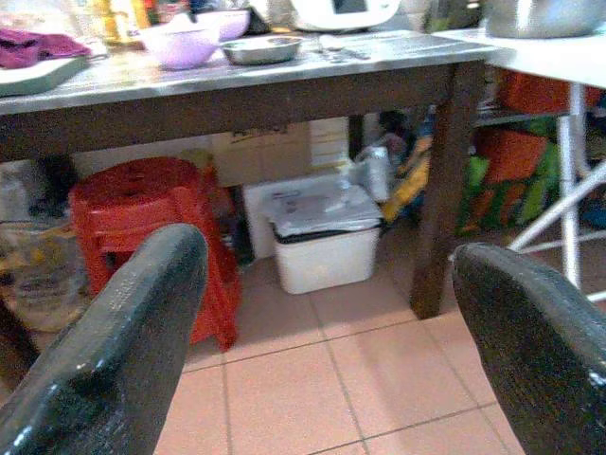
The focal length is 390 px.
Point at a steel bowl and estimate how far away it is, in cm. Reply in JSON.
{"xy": [249, 51], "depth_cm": 65.4}
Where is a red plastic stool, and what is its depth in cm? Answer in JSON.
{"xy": [123, 203], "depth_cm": 84.0}
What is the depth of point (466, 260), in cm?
9.5
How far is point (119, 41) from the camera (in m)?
1.071
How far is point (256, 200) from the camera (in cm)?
123.5
